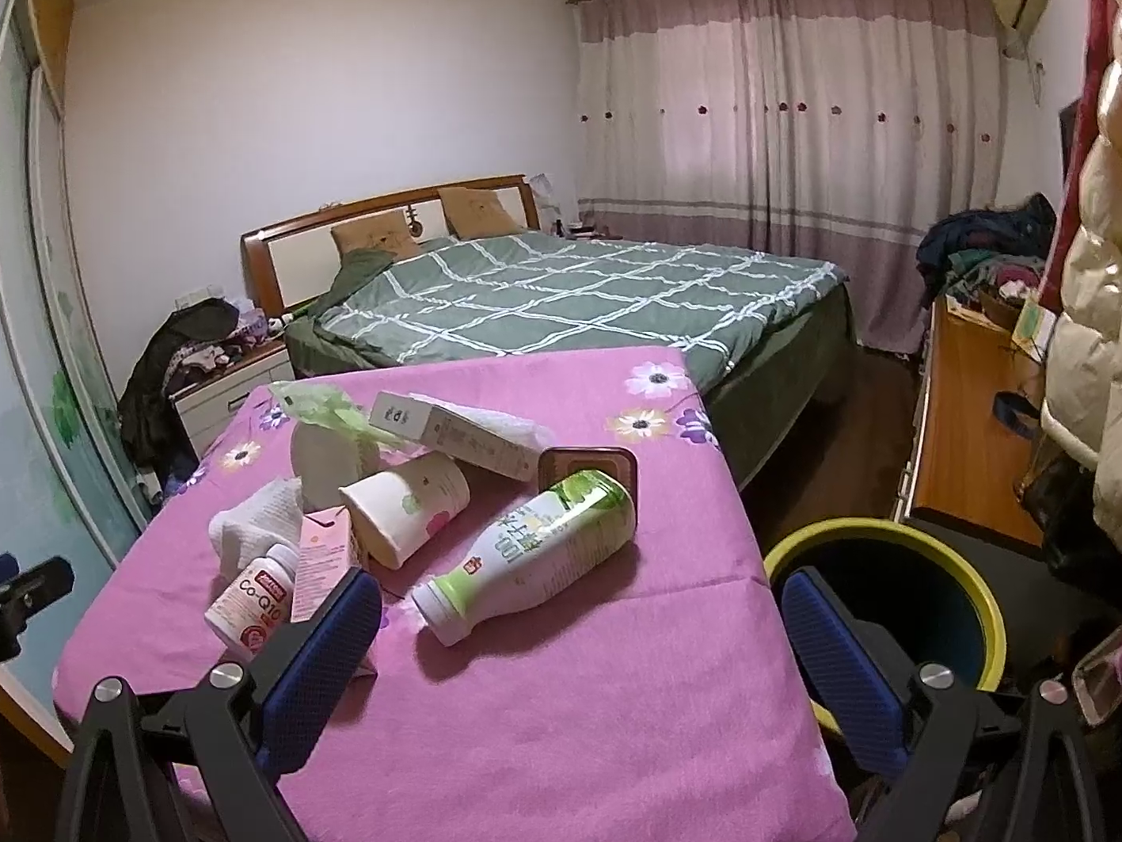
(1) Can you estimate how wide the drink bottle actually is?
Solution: About 0.059 metres.
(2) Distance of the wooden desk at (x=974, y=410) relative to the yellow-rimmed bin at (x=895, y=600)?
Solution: About 0.708 metres.
